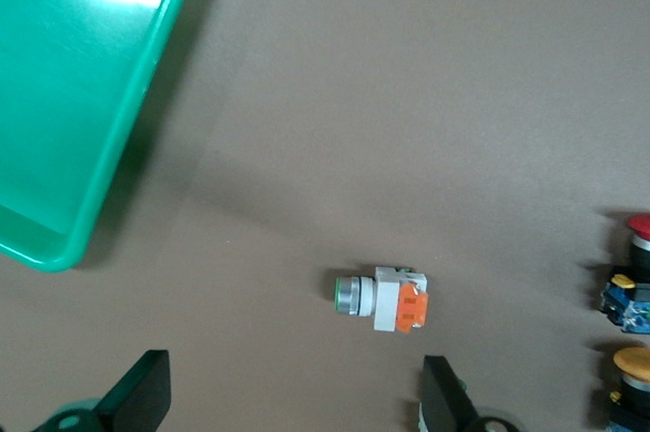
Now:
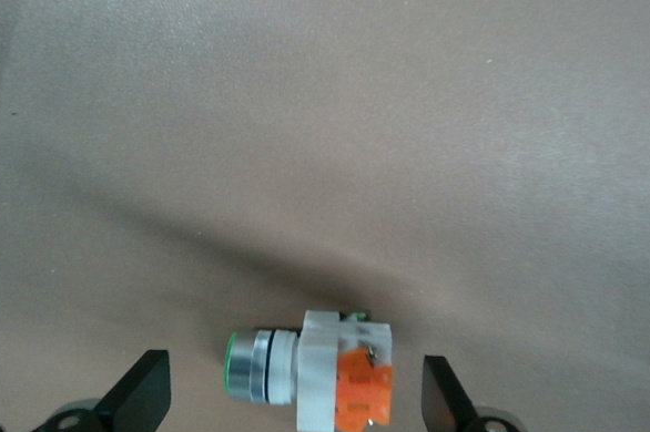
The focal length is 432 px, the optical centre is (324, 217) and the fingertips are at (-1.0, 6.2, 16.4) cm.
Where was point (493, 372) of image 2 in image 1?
[480, 304]
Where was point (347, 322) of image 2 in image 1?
[400, 273]
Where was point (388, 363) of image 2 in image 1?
[425, 292]
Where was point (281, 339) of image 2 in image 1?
[365, 282]
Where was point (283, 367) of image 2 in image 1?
[368, 296]
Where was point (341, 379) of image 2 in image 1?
[400, 301]
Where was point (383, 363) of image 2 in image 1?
[422, 292]
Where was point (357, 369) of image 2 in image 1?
[409, 295]
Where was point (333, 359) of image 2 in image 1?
[396, 289]
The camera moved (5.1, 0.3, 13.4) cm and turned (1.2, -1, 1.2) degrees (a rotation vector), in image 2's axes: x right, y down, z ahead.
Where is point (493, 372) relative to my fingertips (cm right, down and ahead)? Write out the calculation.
Same point in image 1: (480, 304)
Lens distortion: small
With the camera's turn undone = (480, 304) rotated by (-1.2, 1, -1.2) degrees = (491, 311)
Shift in y = 311 − 372 = -61 px
Pixels from centre = 311 − 217 = 94 px
Depth = (focal length × move down − pixels from centre × move ahead) / shift = (432 × 0.3 − 94 × 13.4) / (-61) = (129.6 − 1259.6) / (-61) = -1130 / (-61) = 18.5 cm
Right of the camera = (x − centre x) × depth / focal length = (493 − 324) × 18.5 / 432 = 7.2 cm
Down from the camera = (y − centre y) × depth / focal length = (372 − 217) × 18.5 / 432 = 6.6 cm
Offset = (right, down, depth) − fingertips = (7.2, 6.6, 18.5) − (-1.0, 6.2, 16.4) = (8.2, 0.4, 2.1) cm
Between the fingers? no
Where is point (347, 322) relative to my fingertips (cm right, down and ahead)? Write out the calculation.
Same point in image 1: (400, 273)
Lens distortion: small
With the camera's turn undone = (400, 273) rotated by (-1.2, 1, -1.2) degrees = (409, 281)
Shift in x = 409 − 347 = 62 px
Pixels from centre = 409 − 324 = 85 px
Depth = (focal length × move right − pixels from centre × move ahead) / shift = (432 × 5.1 − 85 × 13.4) / 62 = (2203.2 − 1139) / 62 = 1064.2 / 62 = 17.2 cm
Right of the camera = (x − centre x) × depth / focal length = (347 − 324) × 17.2 / 432 = 0.9 cm
Down from the camera = (y − centre y) × depth / focal length = (322 − 217) × 17.2 / 432 = 4.2 cm
Offset = (right, down, depth) − fingertips = (0.9, 4.2, 17.2) − (-1.0, 6.2, 16.4) = (1.9, -2.0, 0.8) cm
Between the fingers? no
